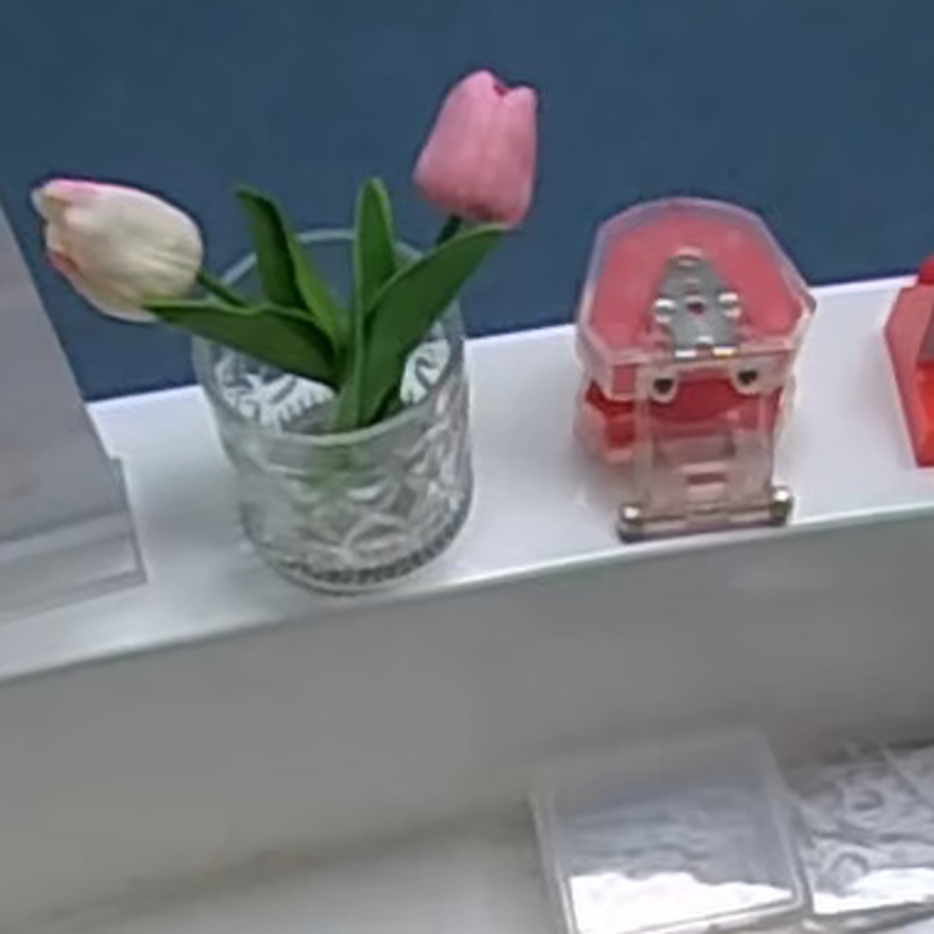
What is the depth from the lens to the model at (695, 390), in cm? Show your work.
Edge pixels: (695, 198), (695, 533)
Actual size across the line of sight ~ 11.2 cm
Apparent size = 533 - 198 = 335 px
Focal length ~ 1660 px
Distance from the camera = focal length * actual size / apparent size = 1660 * 11.2 / 335 = 55.5 cm
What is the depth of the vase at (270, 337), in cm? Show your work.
Edge pixels: (444, 98), (441, 553)
Actual size across the line of sight ~ 13.9 cm
Apparent size = sqrt((444 - 441)**2 + (553 - 98)**2) = 455 px
Distance from the camera = focal length * actual size / apparent size = 1660 * 13.9 / 455 = 50.7 cm
